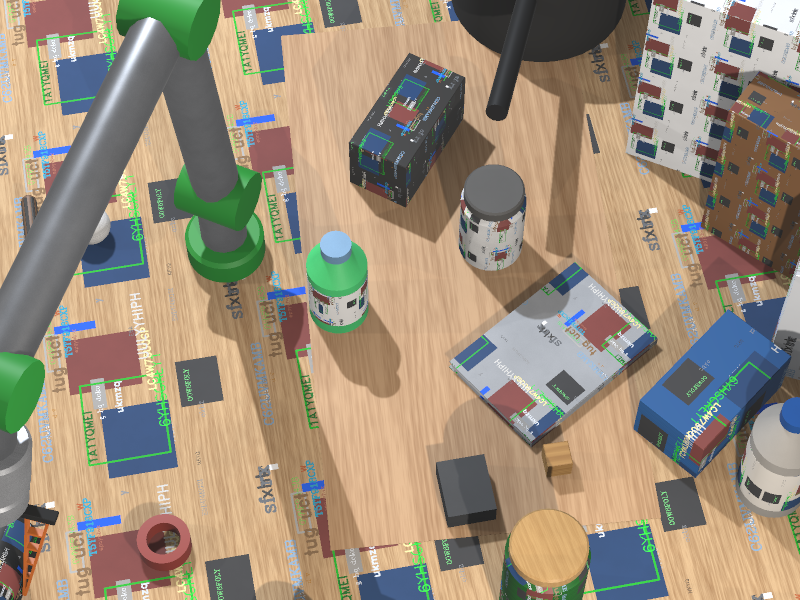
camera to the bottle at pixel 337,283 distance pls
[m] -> 1.93 m.
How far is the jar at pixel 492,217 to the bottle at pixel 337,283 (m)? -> 0.16 m.
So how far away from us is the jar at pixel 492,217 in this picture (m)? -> 1.96 m.
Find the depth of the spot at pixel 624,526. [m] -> 1.91 m.
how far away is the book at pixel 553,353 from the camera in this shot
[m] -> 1.99 m.
